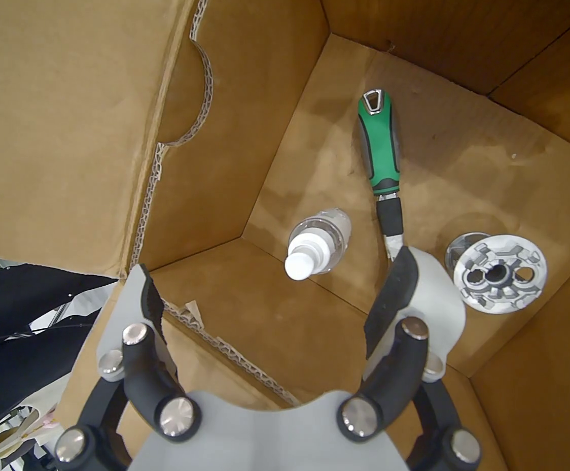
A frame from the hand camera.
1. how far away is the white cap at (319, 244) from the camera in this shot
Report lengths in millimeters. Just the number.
144
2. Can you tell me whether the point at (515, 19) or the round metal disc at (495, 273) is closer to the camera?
point at (515, 19)
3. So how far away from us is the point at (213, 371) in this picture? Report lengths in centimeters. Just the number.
14.0
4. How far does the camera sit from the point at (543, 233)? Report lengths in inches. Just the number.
7.7
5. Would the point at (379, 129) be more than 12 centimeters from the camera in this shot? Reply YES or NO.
YES.
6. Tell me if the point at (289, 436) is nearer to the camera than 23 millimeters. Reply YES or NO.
NO.
